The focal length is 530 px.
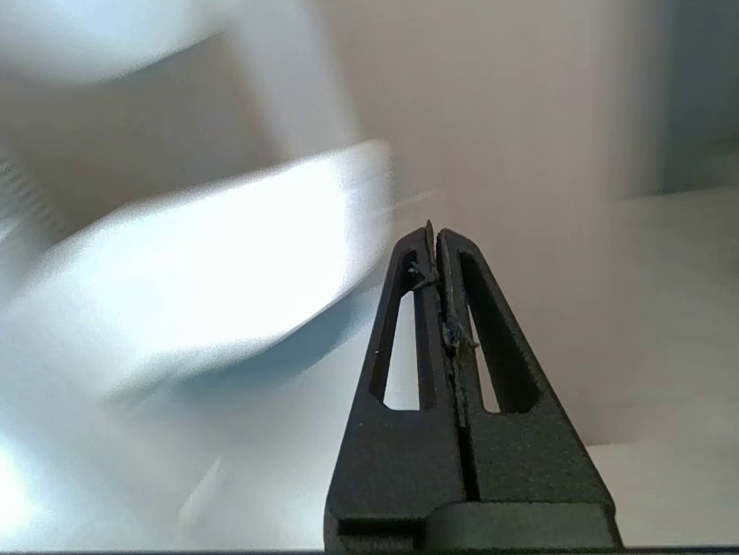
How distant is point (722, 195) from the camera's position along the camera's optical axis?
1847mm

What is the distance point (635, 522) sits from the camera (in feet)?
4.063

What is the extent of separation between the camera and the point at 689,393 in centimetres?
141.0

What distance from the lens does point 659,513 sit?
1238 mm

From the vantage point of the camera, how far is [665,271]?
170.9 centimetres

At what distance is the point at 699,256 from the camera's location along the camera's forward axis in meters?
1.702

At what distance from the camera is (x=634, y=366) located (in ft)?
4.944

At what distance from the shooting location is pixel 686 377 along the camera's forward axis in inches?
56.77

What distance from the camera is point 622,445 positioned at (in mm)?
1372

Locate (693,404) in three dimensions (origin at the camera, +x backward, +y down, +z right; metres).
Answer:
(-1.386, 0.336, 0.857)

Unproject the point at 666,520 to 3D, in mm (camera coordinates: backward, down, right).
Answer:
(-1226, 568, 694)

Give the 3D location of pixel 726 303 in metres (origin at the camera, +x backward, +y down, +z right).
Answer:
(-1.559, 0.078, 1.064)
